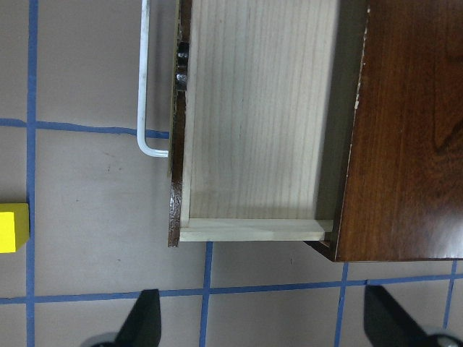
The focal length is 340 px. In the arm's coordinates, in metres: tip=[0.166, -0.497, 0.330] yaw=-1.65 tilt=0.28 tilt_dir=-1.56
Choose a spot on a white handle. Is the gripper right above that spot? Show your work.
White handle: at (147, 150)
Going straight down, the gripper lands at: (190, 210)
Offset right in the image ≈ -0.045 m
Offset up in the image ≈ 0.069 m
Image right, in the arm's axes = (cos(yaw), sin(yaw)) = (cos(-1.65), sin(-1.65)) = (-0.079, -0.997)
Image up, in the arm's axes = (-sin(yaw), cos(yaw)) = (0.997, -0.079)
Move = offset right × image right + offset up × image up = -0.045 × (-0.079, -0.997) + 0.069 × (0.997, -0.079) = (0.072, 0.039) m
Target = tip + move = (0.166, -0.497) + (0.072, 0.039) = (0.238, -0.458) m
Distance to move = √(0.072² + 0.039²) = 0.082 m
Lined up (within 0.02 m)? 0.082 ≥ 0.02, so no
